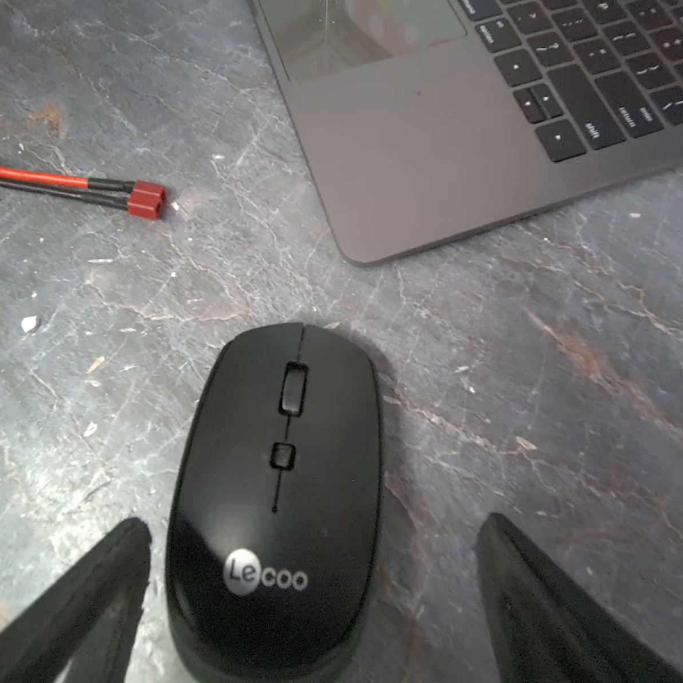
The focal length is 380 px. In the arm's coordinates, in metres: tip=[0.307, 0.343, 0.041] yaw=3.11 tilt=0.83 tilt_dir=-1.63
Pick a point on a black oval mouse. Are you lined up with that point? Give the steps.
Black oval mouse: pixel (276, 473)
Going straight down, the gripper lands at: (313, 547)
Error right in the picture ≈ -0.011 m
Error up in the picture ≈ 0.017 m
Picture right, in the arm's axes = (cos(yaw), sin(yaw)) = (cos(3.11), sin(3.11)) = (-1.000, 0.032)
Picture up, in the arm's axes = (-sin(yaw), cos(yaw)) = (-0.032, -1.000)
Move = error right × picture right + error up × picture up = -0.011 × (-1.000, 0.032) + 0.017 × (-0.032, -1.000) = (0.010, -0.017) m
New position = tip + move = (0.307, 0.343) + (0.010, -0.017) = (0.317, 0.326) m
Length of the move = √(0.010² + (-0.017)²) = 0.01972 m
Lined up (within 0.02 m)? 0.01972 < 0.02, so yes
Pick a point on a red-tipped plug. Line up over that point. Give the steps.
Red-tipped plug: pixel (145, 201)
Going straight down, the gripper lands at: (313, 547)
Error right in the picture ≈ -0.067 m
Error up in the picture ≈ 0.112 m
Picture right, in the arm's axes = (cos(yaw), sin(yaw)) = (cos(3.11), sin(3.11)) = (-1.000, 0.032)
Picture up, in the arm's axes = (-sin(yaw), cos(yaw)) = (-0.032, -1.000)
Move = error right × picture right + error up × picture up = -0.067 × (-1.000, 0.032) + 0.112 × (-0.032, -1.000) = (0.063, -0.114) m
New position = tip + move = (0.307, 0.343) + (0.063, -0.114) = (0.370, 0.229) m
Length of the move = √(0.063² + (-0.114)²) = 0.130 m
Lined up already (within 0.02 m)? 0.130 ≥ 0.02, so no
